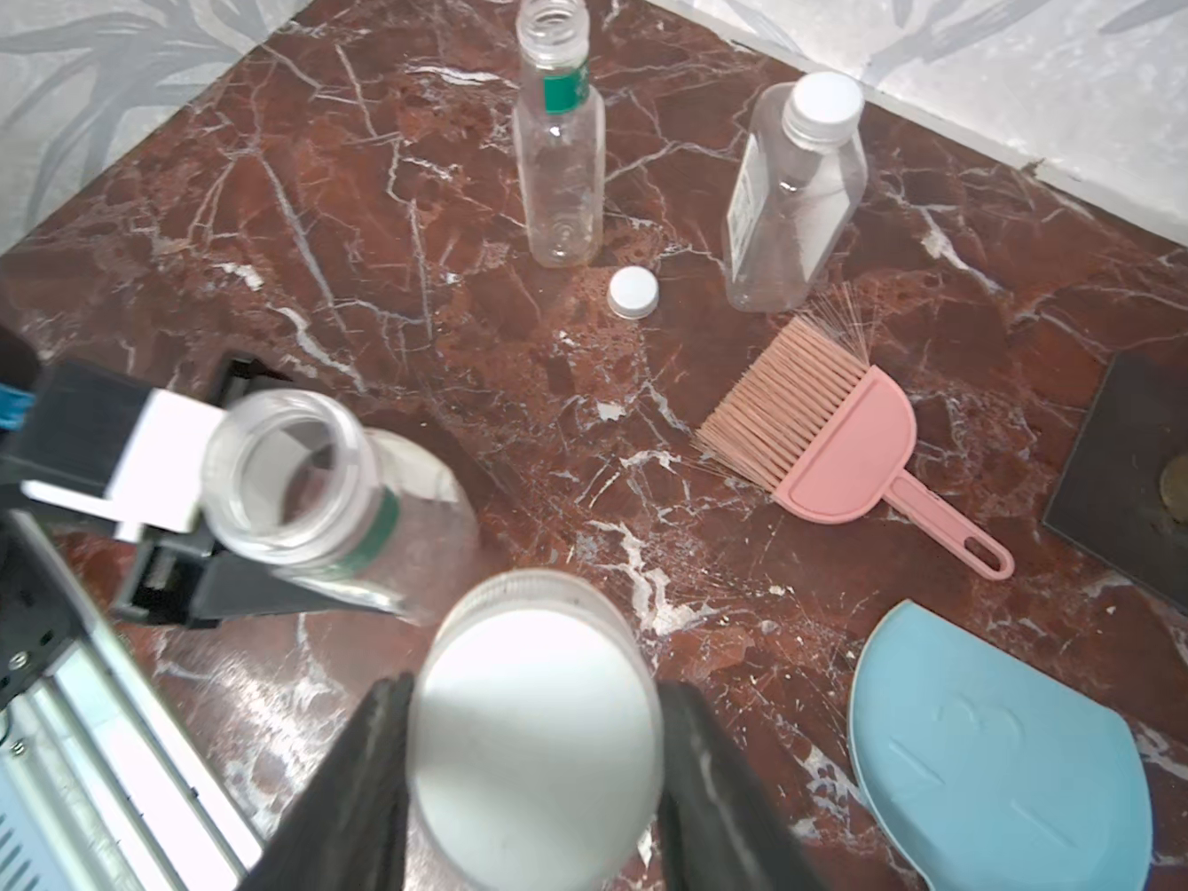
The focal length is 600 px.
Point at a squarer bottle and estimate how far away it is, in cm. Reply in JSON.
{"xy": [799, 186], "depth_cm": 35.8}
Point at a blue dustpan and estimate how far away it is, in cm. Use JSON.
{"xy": [997, 756], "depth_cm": 34.4}
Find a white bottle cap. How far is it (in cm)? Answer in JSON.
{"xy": [530, 747], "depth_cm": 9.0}
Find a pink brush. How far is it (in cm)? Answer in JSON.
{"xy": [830, 436], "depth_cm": 42.0}
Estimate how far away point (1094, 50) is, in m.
0.450
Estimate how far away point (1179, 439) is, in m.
0.401
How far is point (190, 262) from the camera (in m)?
0.548
